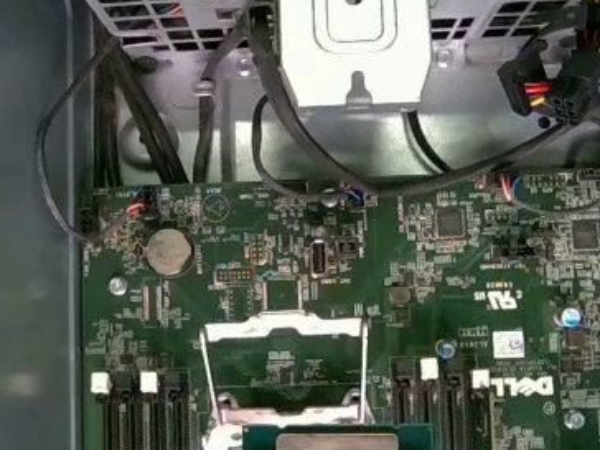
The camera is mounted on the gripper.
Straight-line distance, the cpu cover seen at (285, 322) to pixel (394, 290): 49 millimeters.
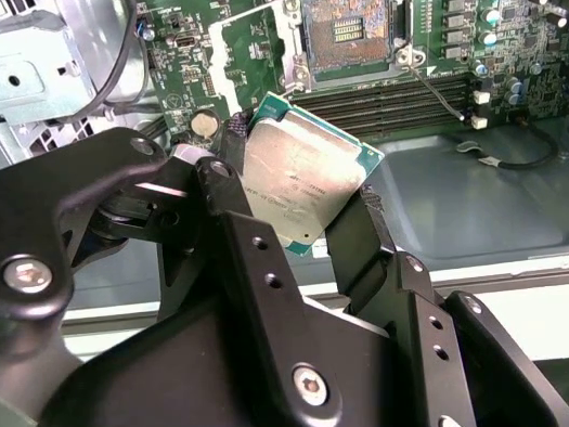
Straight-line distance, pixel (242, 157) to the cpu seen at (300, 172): 26 millimeters.
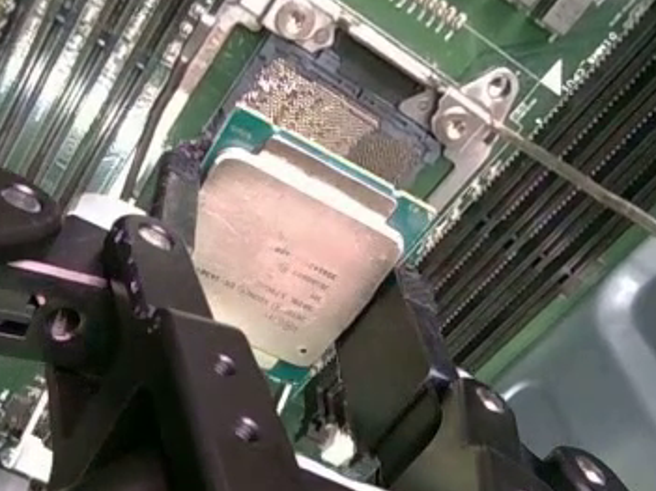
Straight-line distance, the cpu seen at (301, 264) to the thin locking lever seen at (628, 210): 60 millimeters.
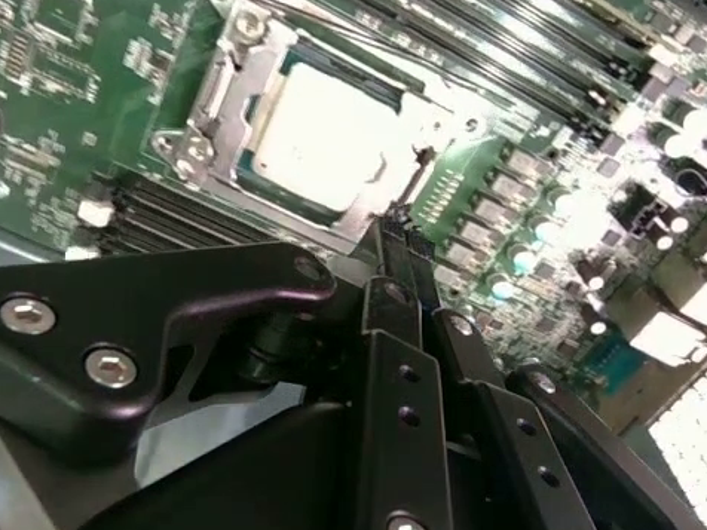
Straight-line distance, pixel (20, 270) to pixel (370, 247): 93 millimeters.
